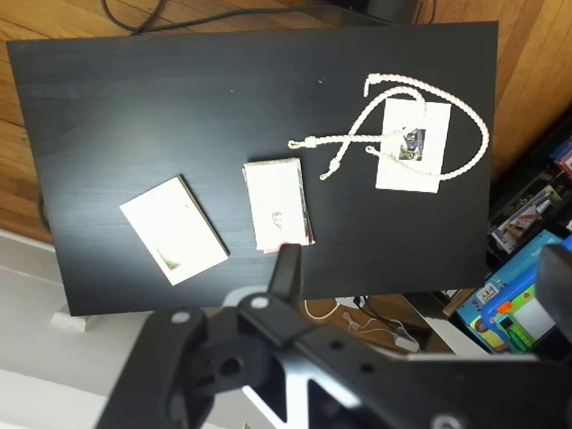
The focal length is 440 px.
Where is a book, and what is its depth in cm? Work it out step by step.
Location: (163, 213)
Opposite edges: (149, 190), (200, 272)
Span in the image = sqrt((200 - 149)**2 + (272 - 190)**2) = 97 px
True span ~ 19.7 cm
Distance from the camera = focal length * true span / span in the image = 440 * 19.7 / 97 = 89.4 cm
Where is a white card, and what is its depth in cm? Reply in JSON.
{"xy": [417, 148], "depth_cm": 88.2}
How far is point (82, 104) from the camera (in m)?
0.82
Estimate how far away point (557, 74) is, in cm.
134.5
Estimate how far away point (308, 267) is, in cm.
94.3
